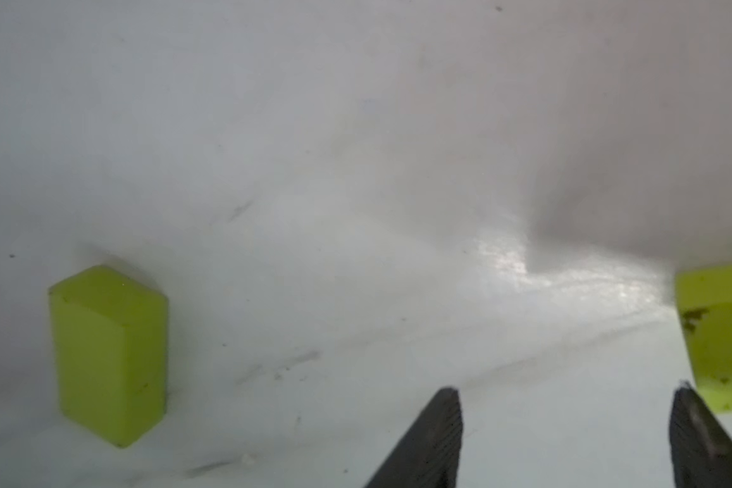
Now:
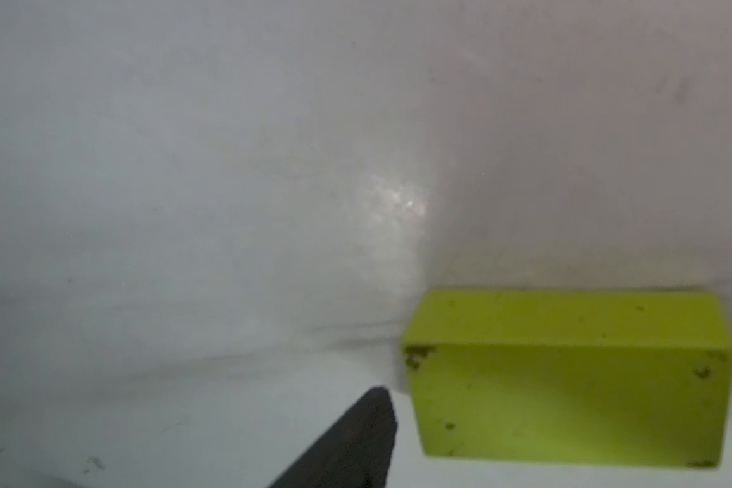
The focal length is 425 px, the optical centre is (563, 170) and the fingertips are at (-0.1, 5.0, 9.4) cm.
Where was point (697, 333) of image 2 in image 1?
out of view
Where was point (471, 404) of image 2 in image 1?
out of view
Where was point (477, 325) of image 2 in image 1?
out of view
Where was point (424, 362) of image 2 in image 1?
[699, 323]
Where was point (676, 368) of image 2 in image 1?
out of view
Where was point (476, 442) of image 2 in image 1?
out of view
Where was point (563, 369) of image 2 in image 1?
out of view
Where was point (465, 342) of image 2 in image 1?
out of view
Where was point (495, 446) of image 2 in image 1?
out of view
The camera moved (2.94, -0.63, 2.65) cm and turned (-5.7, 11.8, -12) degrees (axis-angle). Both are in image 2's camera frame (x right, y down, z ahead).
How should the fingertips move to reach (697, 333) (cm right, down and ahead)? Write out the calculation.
Same point in image 1: out of view, so can't triangulate
Depth: about 7.6 cm
Right of the camera: about 2.4 cm
Down from the camera: about 2.7 cm
Offset = (right, down, depth) - fingertips = (2.4, 2.7, 7.6) - (-0.1, 5.0, 9.4) = (2.5, -2.3, -1.8) cm
Would the fingertips close on that exact spot? no
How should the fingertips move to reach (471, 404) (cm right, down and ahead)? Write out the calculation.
Same point in image 1: out of view, so can't triangulate
Depth: about 8.2 cm
Right of the camera: about -1.8 cm
Down from the camera: about 4.2 cm
Offset = (right, down, depth) - fingertips = (-1.8, 4.2, 8.2) - (-0.1, 5.0, 9.4) = (-1.7, -0.8, -1.2) cm
Would the fingertips close on that exact spot? maybe
